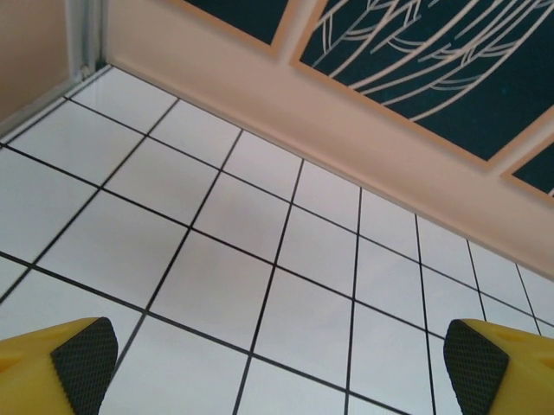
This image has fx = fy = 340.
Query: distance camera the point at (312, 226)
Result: 43.3 cm.
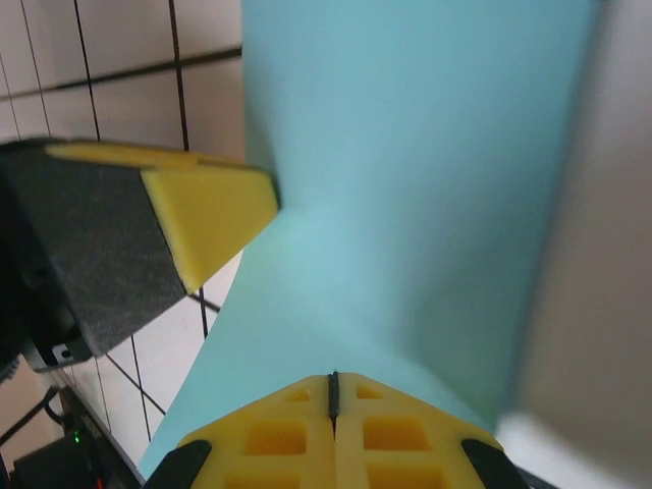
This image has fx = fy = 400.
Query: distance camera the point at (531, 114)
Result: 7.5 cm.
